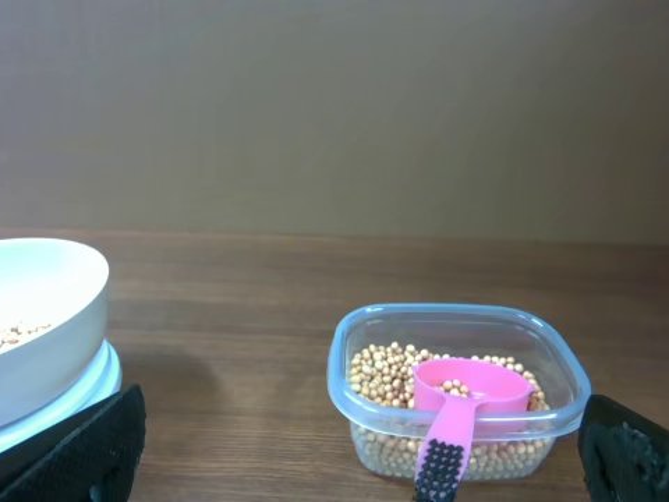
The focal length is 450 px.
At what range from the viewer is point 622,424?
0.077 m

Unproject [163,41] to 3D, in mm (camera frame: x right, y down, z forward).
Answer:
(-199, -247, 541)

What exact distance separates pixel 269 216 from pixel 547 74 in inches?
15.77

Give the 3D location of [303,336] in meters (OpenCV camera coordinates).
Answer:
(-0.028, 0.080, 0.428)

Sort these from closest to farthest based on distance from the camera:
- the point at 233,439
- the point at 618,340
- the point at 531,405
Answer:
the point at 531,405 → the point at 233,439 → the point at 618,340

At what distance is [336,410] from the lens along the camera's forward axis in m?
0.344

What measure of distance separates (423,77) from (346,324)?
36.0cm

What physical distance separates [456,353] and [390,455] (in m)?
0.108

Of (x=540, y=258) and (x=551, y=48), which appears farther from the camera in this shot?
(x=540, y=258)

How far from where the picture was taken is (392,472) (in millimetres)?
280

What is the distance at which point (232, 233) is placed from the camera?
64.0cm

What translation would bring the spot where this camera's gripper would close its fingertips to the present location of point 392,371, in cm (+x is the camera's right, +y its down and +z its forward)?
(3.6, 5.2, 23.0)

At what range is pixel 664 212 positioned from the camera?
0.605 metres

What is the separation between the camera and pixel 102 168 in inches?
24.14

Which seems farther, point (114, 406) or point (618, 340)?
point (618, 340)

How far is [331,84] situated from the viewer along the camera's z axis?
554 millimetres

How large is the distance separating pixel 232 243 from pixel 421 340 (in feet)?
1.132

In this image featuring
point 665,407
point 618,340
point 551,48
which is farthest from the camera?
point 551,48

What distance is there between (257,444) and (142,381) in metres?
0.119

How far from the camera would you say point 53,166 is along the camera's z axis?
2.019 feet

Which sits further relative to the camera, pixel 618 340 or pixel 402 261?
pixel 402 261

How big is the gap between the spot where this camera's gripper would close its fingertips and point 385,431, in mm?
163

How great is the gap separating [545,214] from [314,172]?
12.85 inches

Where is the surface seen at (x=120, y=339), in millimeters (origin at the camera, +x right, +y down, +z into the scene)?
(-194, 81, 423)

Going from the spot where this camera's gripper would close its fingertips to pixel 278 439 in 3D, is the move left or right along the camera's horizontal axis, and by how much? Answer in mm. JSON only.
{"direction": "left", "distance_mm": 45}

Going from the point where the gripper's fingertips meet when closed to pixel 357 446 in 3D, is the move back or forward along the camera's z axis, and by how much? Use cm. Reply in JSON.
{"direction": "forward", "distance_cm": 19.1}

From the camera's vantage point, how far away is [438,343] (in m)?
0.344
